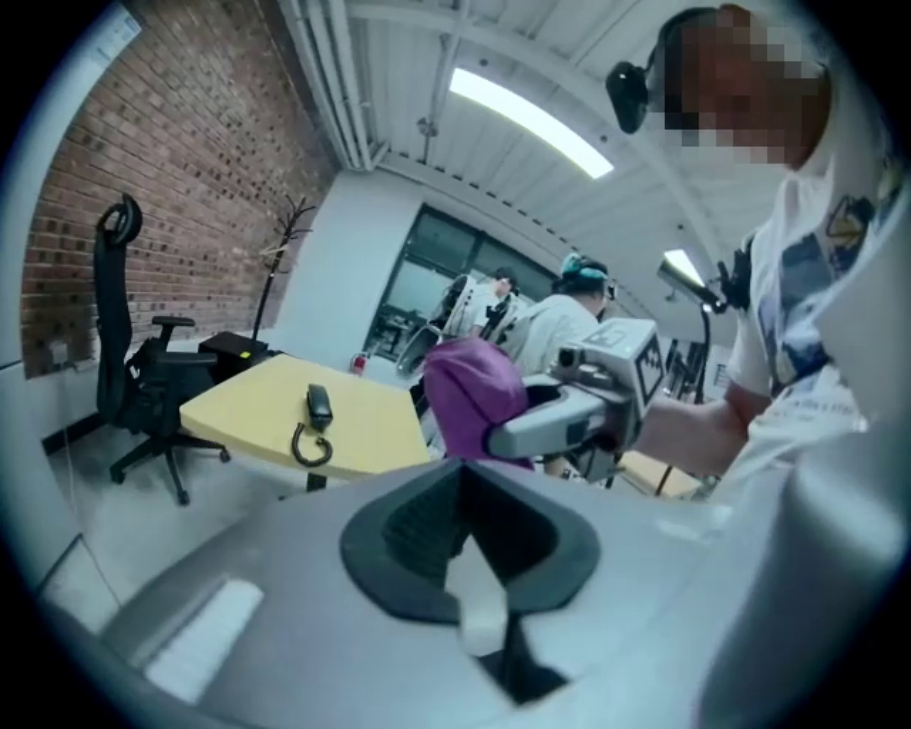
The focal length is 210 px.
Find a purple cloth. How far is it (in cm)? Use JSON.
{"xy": [473, 386], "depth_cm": 14.5}
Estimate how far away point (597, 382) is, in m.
0.17
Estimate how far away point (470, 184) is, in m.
2.17
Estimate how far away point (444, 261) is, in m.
2.74
